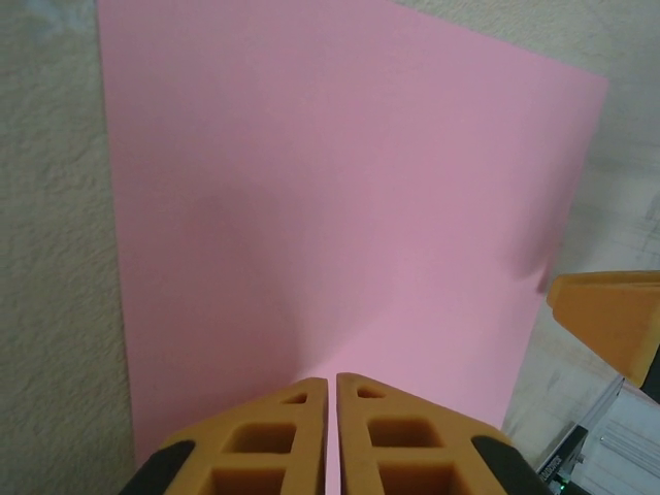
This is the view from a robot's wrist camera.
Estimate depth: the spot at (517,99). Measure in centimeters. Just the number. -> 12.4
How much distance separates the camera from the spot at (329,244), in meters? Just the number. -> 0.090
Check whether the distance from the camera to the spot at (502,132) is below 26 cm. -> Yes
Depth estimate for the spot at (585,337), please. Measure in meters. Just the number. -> 0.154
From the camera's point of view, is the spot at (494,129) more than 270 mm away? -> No
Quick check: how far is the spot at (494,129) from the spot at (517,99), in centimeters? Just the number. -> 1.4
